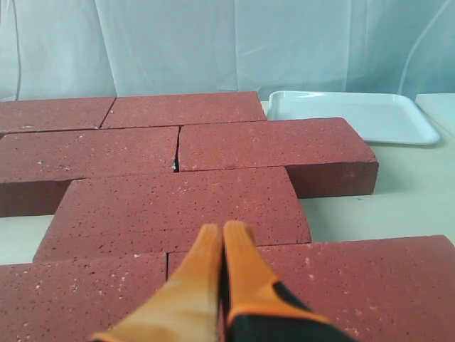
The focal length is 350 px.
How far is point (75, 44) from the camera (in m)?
0.683
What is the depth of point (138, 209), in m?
0.341
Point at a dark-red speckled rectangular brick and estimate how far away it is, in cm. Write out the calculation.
Position in the image: (151, 213)
Opposite edges: (53, 220), (299, 203)
Apparent span = √((299 − 53)² + (220 − 203)²) = 247 px
Real span ≈ 23.4 cm
Depth = focal length × real span ÷ apparent span = 350 × 23.4 ÷ 247 = 33.2 cm
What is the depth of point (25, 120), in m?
0.529
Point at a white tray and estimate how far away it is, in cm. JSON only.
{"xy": [382, 117], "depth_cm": 61.8}
